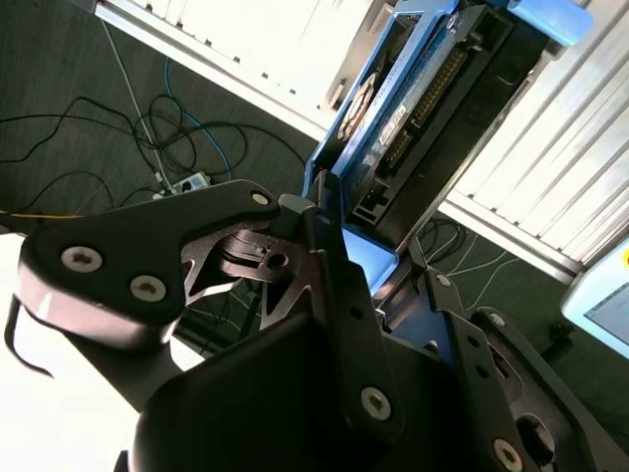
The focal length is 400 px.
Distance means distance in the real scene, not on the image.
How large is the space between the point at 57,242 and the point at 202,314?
1.811 metres

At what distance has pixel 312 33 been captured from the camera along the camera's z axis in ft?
1.536

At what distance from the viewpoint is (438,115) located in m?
0.124

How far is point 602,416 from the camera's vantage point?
1.818 m

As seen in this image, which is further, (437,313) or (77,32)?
(77,32)

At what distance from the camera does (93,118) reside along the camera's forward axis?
4.647ft

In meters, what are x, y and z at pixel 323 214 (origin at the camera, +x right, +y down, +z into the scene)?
(0.003, -0.007, 0.122)

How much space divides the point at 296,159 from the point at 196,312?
0.855 m

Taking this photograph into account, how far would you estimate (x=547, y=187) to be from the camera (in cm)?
52.7

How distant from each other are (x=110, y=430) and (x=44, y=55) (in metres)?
1.678

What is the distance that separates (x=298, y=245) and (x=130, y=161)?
155.8 centimetres

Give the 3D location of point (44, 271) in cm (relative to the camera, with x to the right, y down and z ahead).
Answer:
(-4.4, 0.6, 6.3)

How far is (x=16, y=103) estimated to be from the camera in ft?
4.625

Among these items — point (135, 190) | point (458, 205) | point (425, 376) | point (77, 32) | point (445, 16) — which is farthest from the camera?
point (135, 190)

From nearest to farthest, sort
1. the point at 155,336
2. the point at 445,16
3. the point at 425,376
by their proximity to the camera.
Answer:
the point at 155,336, the point at 425,376, the point at 445,16

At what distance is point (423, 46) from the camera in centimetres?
13.8

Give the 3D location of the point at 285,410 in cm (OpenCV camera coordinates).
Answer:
(-0.5, 2.9, 6.6)

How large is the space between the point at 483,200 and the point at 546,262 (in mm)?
145

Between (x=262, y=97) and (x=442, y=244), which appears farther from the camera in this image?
(x=442, y=244)

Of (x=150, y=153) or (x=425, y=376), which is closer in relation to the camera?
(x=425, y=376)

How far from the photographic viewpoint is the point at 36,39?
1.307 meters

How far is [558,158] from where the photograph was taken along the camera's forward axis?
0.507m

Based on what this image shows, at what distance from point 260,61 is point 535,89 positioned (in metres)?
0.338
